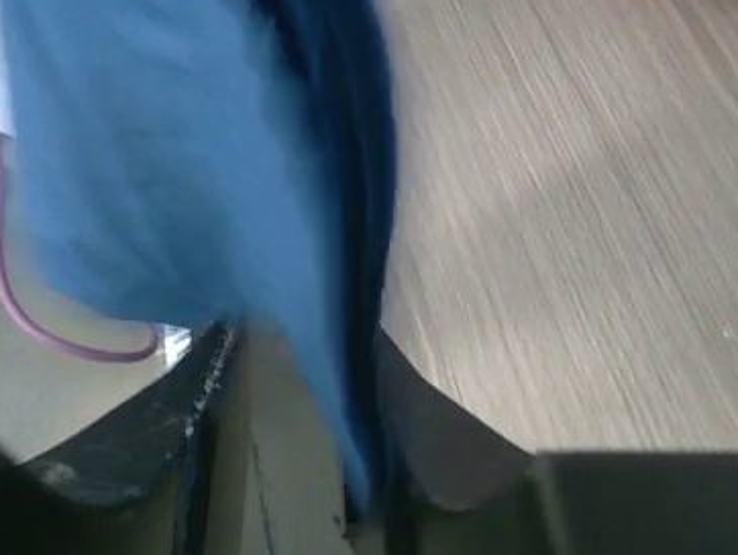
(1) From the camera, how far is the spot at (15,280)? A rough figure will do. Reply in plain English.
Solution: In camera coordinates, the spot at (15,280) has a depth of 0.71 meters.
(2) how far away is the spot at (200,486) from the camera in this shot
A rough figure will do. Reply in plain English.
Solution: The camera is separated from the spot at (200,486) by 0.12 meters.
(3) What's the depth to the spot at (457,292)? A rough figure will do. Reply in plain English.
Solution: Looking through the camera, the spot at (457,292) is about 0.45 meters away.
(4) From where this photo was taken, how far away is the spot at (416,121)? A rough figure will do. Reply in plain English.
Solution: The spot at (416,121) is at a depth of 0.51 meters.
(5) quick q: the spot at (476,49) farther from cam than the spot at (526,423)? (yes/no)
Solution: Yes.
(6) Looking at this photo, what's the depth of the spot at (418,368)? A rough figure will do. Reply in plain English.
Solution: The camera sees the spot at (418,368) at a depth of 0.11 meters.
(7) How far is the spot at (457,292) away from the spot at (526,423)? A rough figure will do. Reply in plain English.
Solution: The straight-line distance between the spot at (457,292) and the spot at (526,423) is 0.08 meters.
